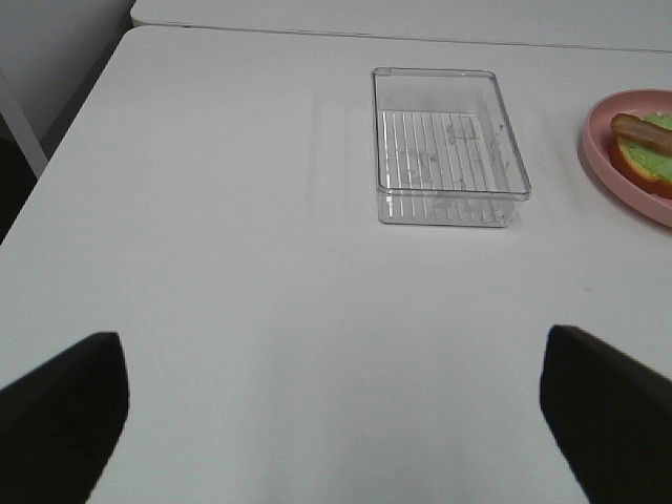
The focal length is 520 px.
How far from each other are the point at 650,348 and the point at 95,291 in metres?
0.43

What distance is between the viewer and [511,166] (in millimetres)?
484

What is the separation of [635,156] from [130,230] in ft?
1.57

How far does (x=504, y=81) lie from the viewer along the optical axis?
637 mm

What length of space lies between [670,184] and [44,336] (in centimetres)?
55.3

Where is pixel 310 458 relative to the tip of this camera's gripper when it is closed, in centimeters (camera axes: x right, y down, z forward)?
(-1.5, 11.6, 21.6)

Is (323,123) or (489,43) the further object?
(489,43)

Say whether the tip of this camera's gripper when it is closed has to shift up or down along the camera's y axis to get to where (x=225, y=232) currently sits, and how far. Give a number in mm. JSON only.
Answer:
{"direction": "up", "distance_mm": 29}

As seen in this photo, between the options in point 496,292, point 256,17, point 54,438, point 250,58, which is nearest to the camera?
point 54,438

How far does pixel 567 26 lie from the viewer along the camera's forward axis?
0.73 metres

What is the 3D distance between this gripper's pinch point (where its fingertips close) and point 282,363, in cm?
27.1

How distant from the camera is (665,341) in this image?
1.324ft

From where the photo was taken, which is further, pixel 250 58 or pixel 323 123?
pixel 250 58

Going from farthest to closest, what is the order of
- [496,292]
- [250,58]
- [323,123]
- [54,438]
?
[250,58] → [323,123] → [496,292] → [54,438]

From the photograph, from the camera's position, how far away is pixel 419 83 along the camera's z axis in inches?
22.62

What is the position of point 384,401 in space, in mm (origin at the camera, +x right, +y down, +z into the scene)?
(36, 121, 363)

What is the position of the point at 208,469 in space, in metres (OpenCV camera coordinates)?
(-0.079, 0.152, 0.330)

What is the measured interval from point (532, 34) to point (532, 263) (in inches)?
15.99

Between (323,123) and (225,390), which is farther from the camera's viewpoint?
(323,123)

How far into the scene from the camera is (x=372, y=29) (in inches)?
27.86

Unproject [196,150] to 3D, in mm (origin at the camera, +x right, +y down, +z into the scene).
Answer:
(-141, -80, 533)

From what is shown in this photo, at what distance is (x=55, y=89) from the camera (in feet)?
2.10

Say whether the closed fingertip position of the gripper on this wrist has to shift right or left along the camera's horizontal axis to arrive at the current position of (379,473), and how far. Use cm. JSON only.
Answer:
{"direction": "right", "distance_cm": 2.9}

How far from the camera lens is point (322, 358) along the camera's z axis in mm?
384

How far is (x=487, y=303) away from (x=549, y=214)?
12.8cm

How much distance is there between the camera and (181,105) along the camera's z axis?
22.93 inches

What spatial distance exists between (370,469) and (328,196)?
24.9cm
